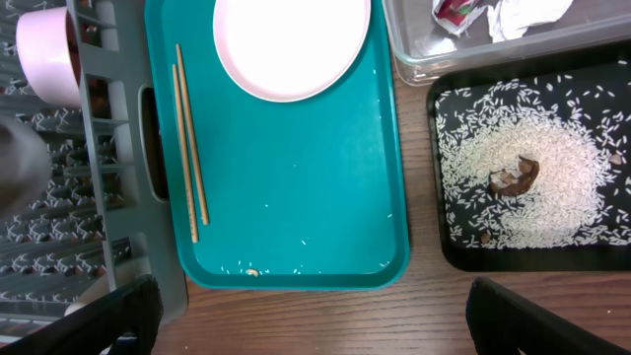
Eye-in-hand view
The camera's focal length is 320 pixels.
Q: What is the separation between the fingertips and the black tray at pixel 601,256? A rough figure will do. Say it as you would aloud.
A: thirty-four centimetres
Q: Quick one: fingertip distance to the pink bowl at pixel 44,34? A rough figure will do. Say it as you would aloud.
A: forty-one centimetres
